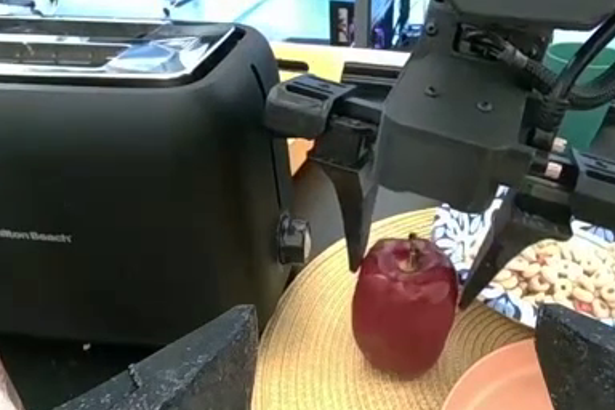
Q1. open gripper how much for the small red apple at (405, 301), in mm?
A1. 59mm

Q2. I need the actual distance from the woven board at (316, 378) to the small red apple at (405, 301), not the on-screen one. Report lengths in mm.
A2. 86mm

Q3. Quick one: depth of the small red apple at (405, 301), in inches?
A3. 10.9in

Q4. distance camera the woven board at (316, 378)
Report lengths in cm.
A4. 32.2cm

